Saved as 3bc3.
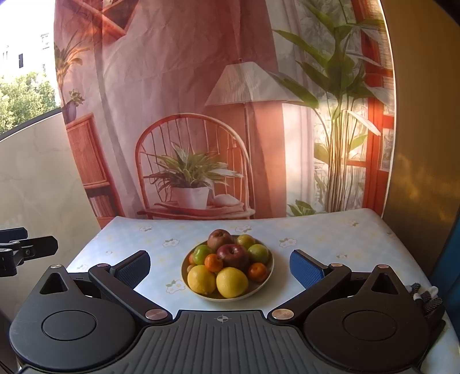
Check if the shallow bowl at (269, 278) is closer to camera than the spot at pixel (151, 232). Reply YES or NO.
YES
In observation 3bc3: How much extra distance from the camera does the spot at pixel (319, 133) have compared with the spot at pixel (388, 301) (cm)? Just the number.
52
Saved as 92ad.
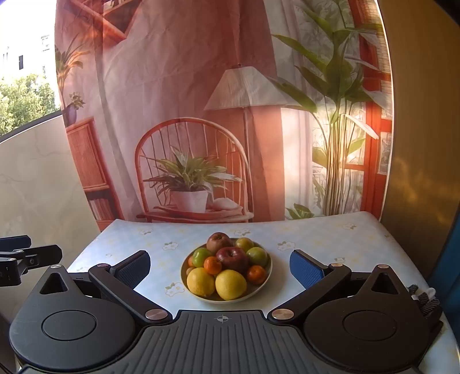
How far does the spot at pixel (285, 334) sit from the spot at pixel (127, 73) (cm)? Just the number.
77
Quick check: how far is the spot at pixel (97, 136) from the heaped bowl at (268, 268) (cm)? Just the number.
73
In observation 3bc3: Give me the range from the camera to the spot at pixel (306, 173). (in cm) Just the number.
64
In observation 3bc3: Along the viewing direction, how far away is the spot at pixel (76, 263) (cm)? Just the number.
52
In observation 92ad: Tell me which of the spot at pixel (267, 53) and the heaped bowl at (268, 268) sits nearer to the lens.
heaped bowl at (268, 268)
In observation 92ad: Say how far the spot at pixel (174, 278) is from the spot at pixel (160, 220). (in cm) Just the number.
41
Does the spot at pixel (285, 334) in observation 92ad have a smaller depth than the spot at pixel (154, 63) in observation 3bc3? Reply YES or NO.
YES
